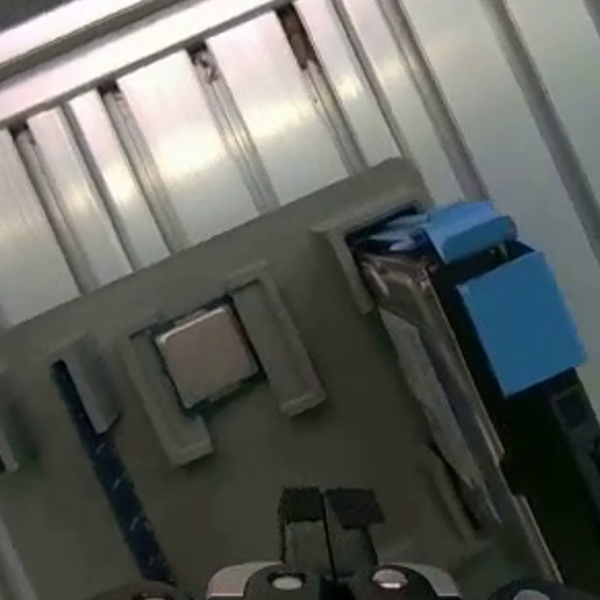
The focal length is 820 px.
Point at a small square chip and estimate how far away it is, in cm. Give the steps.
Position in the image: (209, 357)
Endpoints: (190, 318), (226, 395)
Size in pixels = √((226 - 190)² + (395 - 318)²) = 85 px
Actual size ≈ 3.3 cm
Distance from the camera = focal length × actual size / size in pixels = 820 × 3.3 / 85 = 31.8 cm
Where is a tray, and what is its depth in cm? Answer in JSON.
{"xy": [300, 244], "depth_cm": 32.7}
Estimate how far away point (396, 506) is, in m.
0.324
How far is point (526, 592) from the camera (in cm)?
11.2
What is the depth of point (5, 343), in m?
0.326
